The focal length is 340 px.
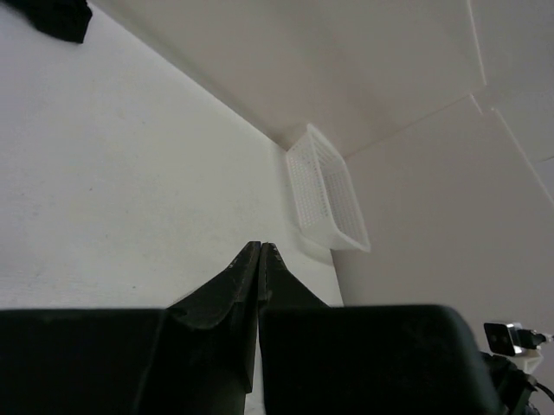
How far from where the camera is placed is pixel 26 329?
32 millimetres

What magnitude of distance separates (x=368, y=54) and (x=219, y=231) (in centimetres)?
53.3

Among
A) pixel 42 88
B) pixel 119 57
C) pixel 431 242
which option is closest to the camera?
pixel 42 88

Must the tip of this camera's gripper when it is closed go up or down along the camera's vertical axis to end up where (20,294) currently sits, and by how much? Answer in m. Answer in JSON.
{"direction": "down", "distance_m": 0.063}

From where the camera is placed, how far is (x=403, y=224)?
0.940m

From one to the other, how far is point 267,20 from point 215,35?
0.109 metres

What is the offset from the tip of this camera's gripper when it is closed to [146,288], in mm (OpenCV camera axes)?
(-158, 83, 292)

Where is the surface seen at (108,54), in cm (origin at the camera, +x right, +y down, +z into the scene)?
(-26.5, -25.8, 54.7)

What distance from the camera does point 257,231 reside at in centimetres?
71.2

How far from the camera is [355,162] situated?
1.099 meters

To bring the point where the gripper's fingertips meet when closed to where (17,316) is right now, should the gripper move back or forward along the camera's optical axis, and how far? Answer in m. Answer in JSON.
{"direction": "back", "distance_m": 0.116}

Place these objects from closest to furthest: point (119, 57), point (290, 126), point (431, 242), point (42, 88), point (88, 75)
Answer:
point (42, 88) < point (88, 75) < point (119, 57) < point (431, 242) < point (290, 126)

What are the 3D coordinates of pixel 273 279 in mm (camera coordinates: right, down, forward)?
(1, 20, 98)

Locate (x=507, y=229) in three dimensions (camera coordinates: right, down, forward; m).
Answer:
(0.559, 0.041, 0.787)

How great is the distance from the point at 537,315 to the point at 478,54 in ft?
2.034

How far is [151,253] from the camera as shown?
469 mm

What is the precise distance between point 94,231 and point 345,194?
0.799 metres

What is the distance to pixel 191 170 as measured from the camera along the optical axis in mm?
609

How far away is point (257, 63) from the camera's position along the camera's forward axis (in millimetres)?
751

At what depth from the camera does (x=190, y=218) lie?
22.05 inches

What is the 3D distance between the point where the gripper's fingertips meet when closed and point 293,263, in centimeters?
64.5

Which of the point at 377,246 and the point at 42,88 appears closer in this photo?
the point at 42,88

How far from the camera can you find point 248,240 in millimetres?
672

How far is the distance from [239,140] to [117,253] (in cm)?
44.9

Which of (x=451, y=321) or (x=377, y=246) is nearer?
(x=451, y=321)

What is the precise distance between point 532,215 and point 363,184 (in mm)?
437
